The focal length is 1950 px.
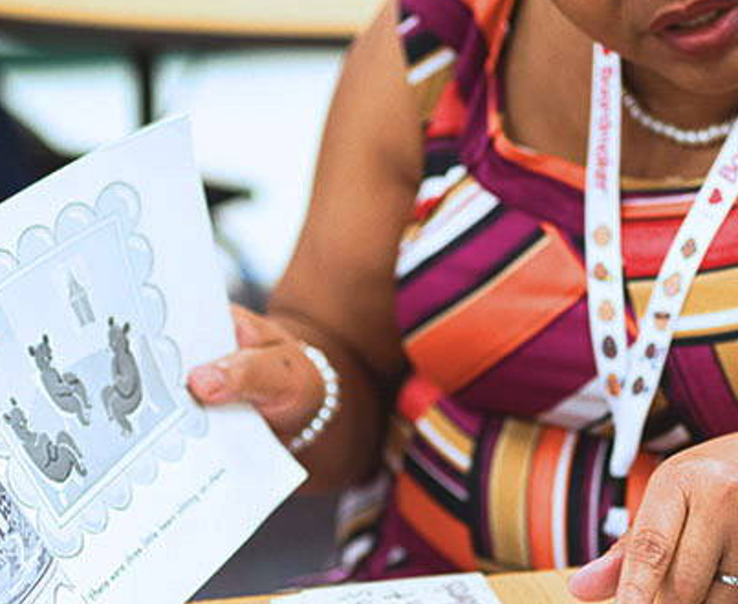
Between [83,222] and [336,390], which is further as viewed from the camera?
[336,390]

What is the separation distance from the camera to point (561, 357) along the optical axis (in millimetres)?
1682

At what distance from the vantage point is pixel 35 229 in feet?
4.12

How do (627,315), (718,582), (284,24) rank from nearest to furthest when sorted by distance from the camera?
1. (718,582)
2. (627,315)
3. (284,24)

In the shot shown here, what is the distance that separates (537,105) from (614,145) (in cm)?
11

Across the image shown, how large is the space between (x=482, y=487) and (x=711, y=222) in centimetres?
34

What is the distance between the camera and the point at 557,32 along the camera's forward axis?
1768 mm

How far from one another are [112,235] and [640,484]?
584mm

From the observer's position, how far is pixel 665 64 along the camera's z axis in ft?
5.17

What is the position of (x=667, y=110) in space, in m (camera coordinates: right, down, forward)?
(0.26, -0.17, 1.69)

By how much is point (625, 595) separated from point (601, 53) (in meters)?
0.61

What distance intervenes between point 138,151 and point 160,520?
25cm

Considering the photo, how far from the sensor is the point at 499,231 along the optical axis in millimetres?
1717

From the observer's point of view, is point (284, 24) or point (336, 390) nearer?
point (336, 390)

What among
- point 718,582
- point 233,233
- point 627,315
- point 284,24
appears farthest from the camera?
point 233,233

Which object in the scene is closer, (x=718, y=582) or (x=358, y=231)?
(x=718, y=582)

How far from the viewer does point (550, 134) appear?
5.70 ft

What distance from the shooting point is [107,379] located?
52.2 inches

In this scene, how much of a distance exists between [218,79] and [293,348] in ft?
15.1

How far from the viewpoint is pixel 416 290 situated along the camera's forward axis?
176cm

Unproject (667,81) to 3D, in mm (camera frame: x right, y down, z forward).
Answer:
(257, -190, 1676)

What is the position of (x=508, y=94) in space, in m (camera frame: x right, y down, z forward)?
(0.13, -0.19, 1.78)

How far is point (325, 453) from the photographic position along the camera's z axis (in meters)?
1.87
